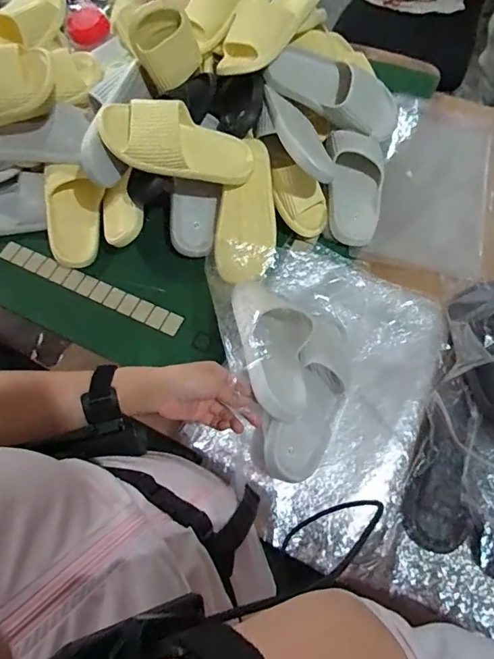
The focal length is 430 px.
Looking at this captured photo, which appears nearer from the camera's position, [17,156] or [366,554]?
[366,554]

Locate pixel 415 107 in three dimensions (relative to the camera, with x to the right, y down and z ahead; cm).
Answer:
(33.7, -44.3, 86.6)

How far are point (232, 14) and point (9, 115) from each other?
44.2cm

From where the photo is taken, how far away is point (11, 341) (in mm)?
749

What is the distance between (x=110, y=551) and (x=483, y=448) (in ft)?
1.709

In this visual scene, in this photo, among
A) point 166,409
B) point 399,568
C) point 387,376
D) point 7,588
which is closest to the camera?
point 7,588

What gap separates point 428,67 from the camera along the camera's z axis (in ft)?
3.109

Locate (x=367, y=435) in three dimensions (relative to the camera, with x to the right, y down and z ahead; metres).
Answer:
(0.184, 0.161, 0.661)

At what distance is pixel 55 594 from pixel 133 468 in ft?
0.681

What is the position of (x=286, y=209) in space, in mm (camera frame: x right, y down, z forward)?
(70, -212, 766)

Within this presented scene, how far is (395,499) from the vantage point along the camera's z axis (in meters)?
0.622

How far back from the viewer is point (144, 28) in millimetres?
666

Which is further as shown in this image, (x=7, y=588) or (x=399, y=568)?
(x=399, y=568)

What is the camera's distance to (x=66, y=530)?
0.813 feet

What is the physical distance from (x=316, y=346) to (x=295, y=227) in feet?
0.736

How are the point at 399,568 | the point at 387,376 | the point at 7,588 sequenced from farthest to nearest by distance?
the point at 387,376 → the point at 399,568 → the point at 7,588

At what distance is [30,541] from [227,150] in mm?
633

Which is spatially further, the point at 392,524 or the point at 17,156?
the point at 17,156

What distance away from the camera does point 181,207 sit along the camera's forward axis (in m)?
0.780

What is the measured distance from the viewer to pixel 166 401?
0.466 m

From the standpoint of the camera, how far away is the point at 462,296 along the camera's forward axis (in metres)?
0.711

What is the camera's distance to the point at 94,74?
0.829 meters

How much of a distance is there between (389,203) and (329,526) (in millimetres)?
576
